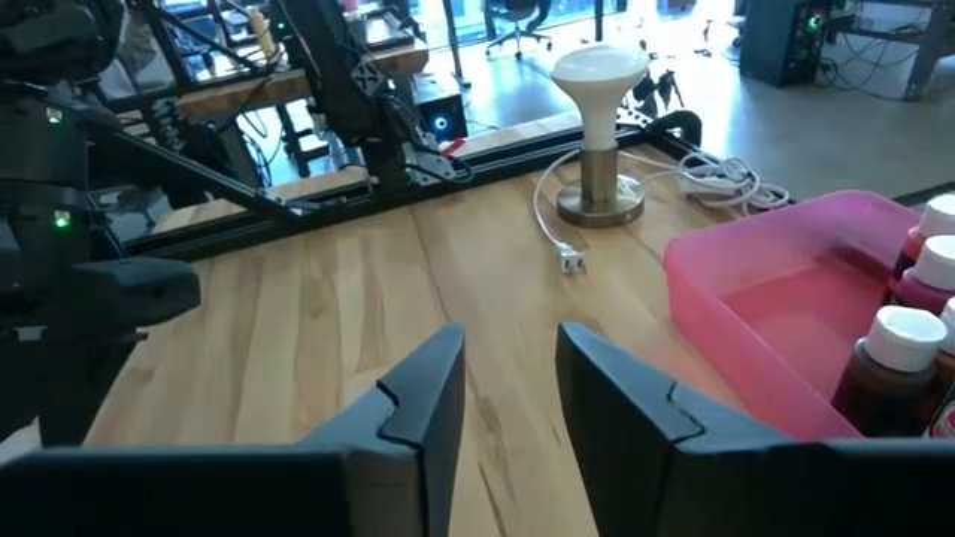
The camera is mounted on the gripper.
Which way should the camera pan to bring the pink tray seen at x=778, y=275 to the middle of the frame: left or right?
Answer:
right
Because of the pink bottle seen at x=927, y=284, which side of the frame is the safe lane, left or right?
Answer:
left
To get the pink bottle seen at x=927, y=284 farther from the gripper, should someone slide it right or left in the camera image?
Answer:
right
